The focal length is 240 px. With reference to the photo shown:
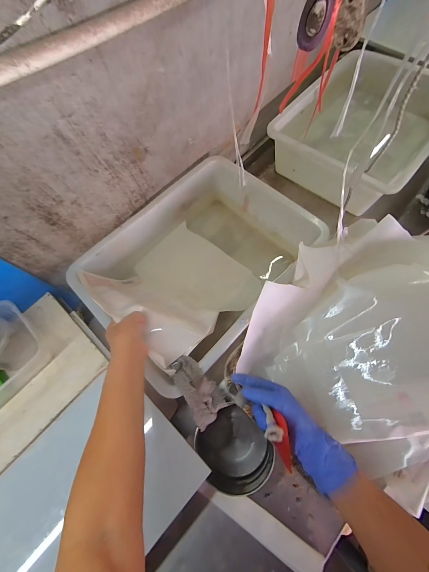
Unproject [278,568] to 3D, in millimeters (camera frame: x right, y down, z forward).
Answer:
(111, 494, 424)

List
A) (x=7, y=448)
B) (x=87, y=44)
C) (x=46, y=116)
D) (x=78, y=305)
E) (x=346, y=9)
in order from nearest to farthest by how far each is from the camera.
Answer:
(x=346, y=9) → (x=87, y=44) → (x=46, y=116) → (x=7, y=448) → (x=78, y=305)

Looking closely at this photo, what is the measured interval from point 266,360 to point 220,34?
63.6 centimetres

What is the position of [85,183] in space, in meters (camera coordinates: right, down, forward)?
(-0.229, -0.182, 0.430)

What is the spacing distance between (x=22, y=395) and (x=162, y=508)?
31.4 cm

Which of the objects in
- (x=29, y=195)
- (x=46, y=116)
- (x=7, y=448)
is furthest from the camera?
(x=7, y=448)

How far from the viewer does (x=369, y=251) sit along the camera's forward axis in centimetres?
45.1

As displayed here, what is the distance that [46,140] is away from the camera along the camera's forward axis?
34.3 cm

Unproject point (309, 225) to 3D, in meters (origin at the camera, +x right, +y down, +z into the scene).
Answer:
(0.211, -0.135, 0.539)

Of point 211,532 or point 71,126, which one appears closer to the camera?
point 71,126

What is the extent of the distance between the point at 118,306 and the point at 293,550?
0.539 m

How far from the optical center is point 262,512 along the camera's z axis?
0.456 m

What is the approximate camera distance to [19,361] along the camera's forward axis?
47.1 cm

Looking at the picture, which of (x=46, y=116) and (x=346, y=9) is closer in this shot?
(x=346, y=9)

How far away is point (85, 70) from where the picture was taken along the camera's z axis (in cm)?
32.7

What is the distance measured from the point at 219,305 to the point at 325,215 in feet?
1.289

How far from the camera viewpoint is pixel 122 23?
302mm

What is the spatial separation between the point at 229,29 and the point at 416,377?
2.270 ft

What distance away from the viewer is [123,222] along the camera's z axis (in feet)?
1.853

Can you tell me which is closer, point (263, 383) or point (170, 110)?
point (263, 383)

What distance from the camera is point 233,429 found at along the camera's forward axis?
50.9 cm

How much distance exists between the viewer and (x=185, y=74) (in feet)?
1.451

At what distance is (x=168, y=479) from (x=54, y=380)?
10.64 inches
